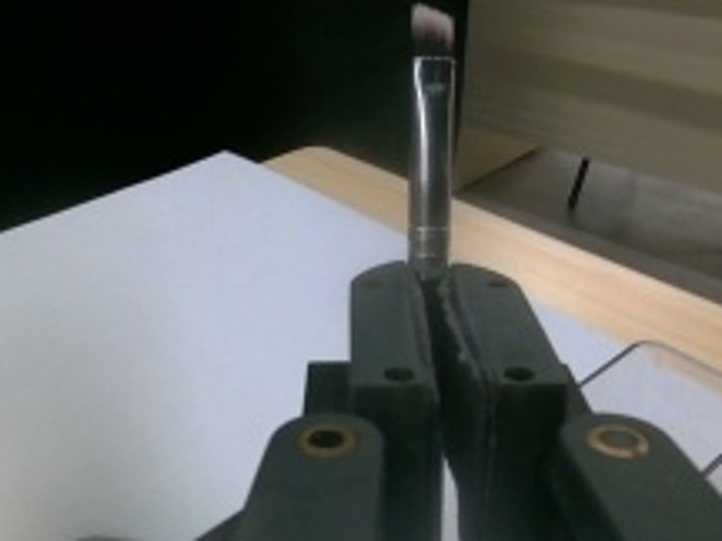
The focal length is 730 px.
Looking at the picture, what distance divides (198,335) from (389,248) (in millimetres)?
146

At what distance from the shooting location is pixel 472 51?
171.0cm

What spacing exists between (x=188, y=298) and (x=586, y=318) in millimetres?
250

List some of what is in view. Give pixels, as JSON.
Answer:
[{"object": "clear plastic organizer", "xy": [693, 389]}]

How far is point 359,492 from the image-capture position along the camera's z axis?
0.063m

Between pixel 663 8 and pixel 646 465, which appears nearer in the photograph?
pixel 646 465

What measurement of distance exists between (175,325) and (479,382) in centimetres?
38.2

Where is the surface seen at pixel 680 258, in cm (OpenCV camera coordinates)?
(74.1, -2.7, 168.1)

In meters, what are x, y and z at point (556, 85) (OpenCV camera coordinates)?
(0.428, -0.406, 1.593)

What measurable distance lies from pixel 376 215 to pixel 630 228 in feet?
4.573

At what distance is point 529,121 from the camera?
1.684 m

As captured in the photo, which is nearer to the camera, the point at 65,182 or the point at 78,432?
the point at 78,432

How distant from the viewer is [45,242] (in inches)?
21.44

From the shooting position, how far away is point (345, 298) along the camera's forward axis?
1.480ft

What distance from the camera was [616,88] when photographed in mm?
1494

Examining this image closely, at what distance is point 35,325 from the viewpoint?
0.450 m

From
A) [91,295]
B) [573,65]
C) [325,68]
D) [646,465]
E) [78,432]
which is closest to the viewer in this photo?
[646,465]

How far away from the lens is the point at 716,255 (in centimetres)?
167.6
